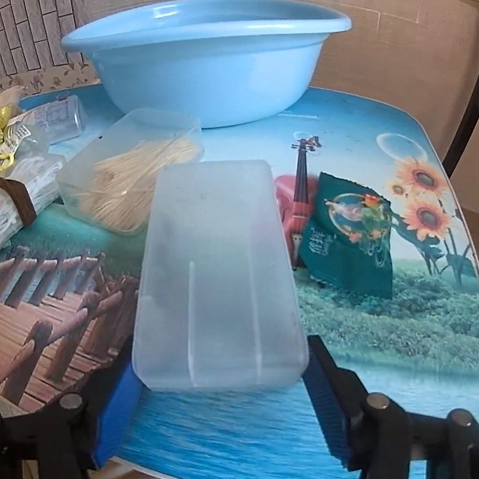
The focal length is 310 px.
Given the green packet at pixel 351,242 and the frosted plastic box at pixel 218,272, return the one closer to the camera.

the frosted plastic box

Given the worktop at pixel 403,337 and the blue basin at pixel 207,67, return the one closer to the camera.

the worktop

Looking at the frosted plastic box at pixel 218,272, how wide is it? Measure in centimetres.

5.9 cm

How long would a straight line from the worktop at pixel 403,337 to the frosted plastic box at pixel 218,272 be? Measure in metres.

0.092 m

